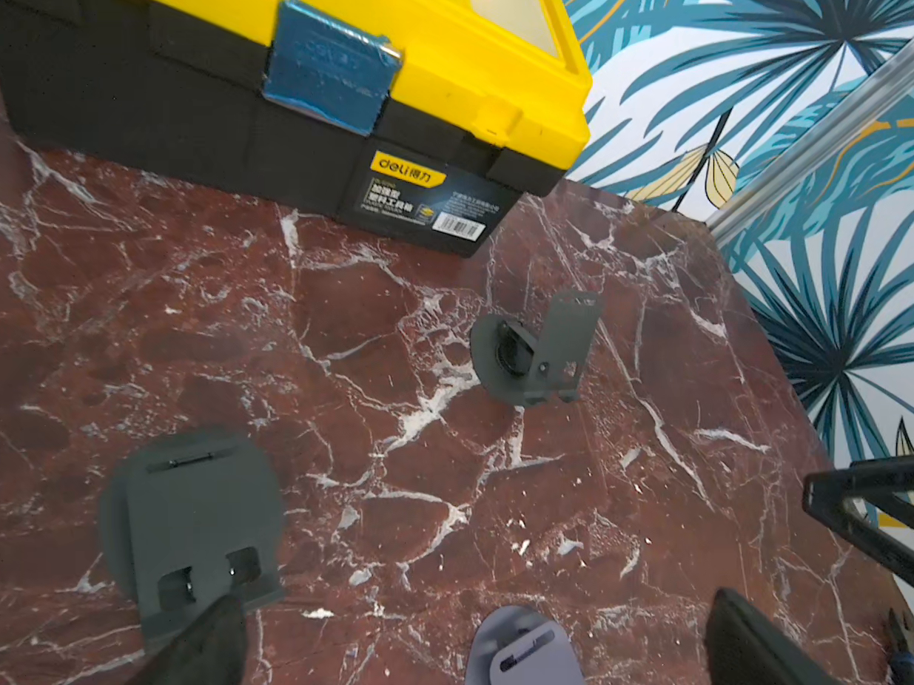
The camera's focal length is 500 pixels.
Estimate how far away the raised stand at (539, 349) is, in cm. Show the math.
Real size ≈ 9.7 cm
Edge pixels: (471, 357), (591, 343)
Size in the image = √((591 − 471)² + (357 − 343)²) = 121 px
Distance from the camera = focal length × real size / size in the image = 500 × 9.7 / 121 = 40.1 cm
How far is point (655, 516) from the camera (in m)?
0.43
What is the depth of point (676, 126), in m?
0.65
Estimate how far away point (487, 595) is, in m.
0.32
